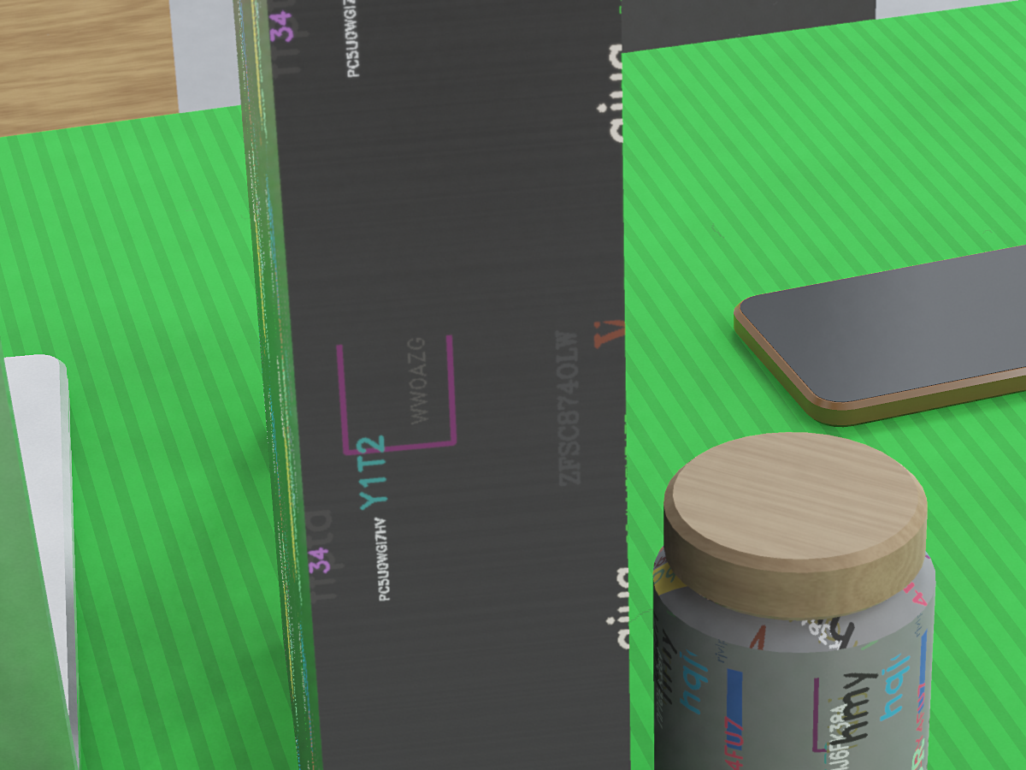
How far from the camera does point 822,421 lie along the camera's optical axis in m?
0.89

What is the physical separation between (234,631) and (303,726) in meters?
0.14

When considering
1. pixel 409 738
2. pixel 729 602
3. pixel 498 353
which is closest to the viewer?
pixel 498 353

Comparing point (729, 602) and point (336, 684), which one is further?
point (729, 602)

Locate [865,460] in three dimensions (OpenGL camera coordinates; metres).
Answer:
(0.076, -0.016, -0.656)

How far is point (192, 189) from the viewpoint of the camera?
104.2 centimetres

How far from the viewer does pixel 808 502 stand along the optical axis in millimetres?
641

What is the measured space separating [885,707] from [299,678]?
12.5cm

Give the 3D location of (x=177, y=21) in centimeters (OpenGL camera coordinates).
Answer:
(-33.2, 35.9, -301.8)

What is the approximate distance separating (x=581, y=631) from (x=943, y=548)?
1.032 feet

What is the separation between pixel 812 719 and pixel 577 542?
0.430 ft

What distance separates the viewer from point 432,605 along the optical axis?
20.71 inches

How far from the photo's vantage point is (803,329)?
92.4 centimetres

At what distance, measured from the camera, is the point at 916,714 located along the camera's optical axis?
0.65m

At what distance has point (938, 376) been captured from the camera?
0.90m

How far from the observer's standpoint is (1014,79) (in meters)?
1.10

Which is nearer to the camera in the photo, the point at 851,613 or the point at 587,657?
the point at 587,657

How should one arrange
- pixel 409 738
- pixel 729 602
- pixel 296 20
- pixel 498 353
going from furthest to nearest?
pixel 729 602 > pixel 409 738 > pixel 498 353 > pixel 296 20

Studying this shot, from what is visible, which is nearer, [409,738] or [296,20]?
[296,20]

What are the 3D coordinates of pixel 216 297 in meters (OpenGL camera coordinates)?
(-0.094, 0.028, -0.972)

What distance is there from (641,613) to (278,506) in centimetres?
13.3

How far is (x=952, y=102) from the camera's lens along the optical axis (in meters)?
1.09

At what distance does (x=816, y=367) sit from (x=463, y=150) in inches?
16.94
